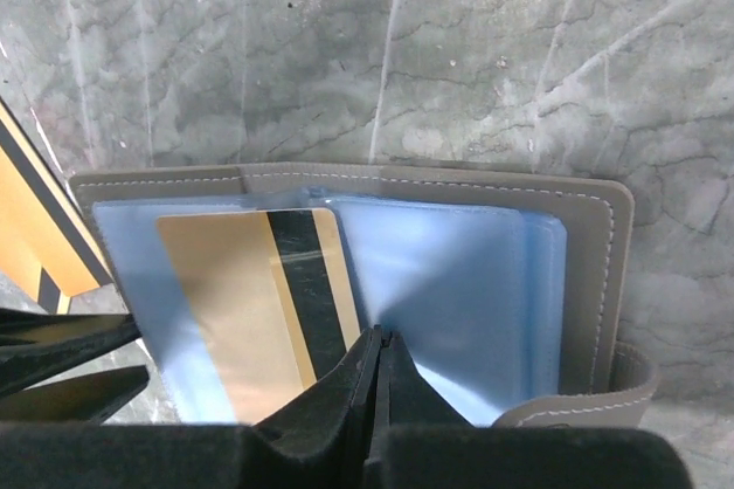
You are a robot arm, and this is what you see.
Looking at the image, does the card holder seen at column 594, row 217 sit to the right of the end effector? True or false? true
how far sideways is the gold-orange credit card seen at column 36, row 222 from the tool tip It comes to 0.152 m left.
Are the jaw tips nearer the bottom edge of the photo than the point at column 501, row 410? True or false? False.
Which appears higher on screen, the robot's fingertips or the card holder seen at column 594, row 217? In the photo, the card holder seen at column 594, row 217 appears higher than the robot's fingertips.
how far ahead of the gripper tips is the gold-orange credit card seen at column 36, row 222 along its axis About 0.075 m, forward only.
